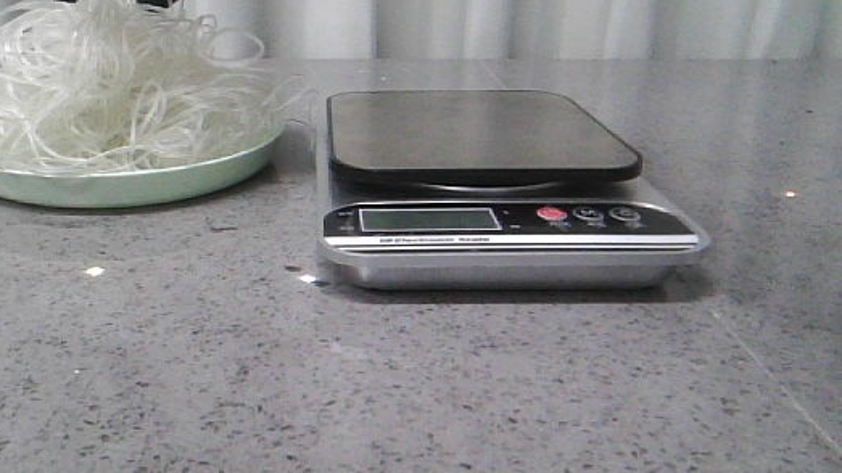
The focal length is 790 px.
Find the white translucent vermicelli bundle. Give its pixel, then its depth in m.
(97, 81), 0.773 m
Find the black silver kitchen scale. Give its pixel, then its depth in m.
(524, 190), 0.342 m
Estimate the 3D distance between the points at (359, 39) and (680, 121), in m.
0.37
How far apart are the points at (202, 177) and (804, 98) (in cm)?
73.2
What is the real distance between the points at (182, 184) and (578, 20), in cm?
57.7
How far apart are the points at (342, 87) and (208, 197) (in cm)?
41.1
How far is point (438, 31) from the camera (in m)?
0.82
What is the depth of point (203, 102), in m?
0.39
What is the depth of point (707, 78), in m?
0.83
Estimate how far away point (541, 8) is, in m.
0.80
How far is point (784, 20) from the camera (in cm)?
74.5
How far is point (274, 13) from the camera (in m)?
0.82
